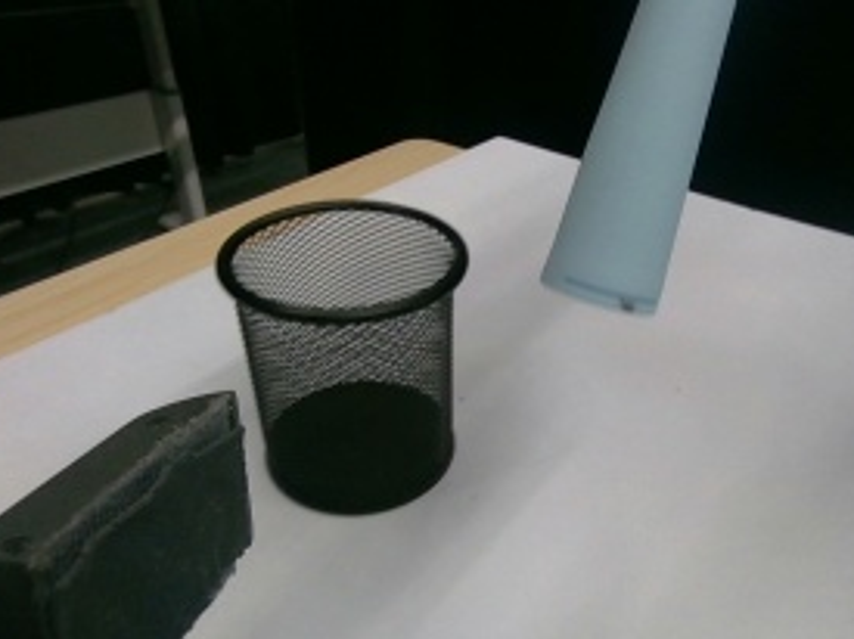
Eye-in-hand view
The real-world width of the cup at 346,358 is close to 7.4 cm.
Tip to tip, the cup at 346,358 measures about 12.8 cm.
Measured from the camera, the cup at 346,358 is 22.8 cm away.
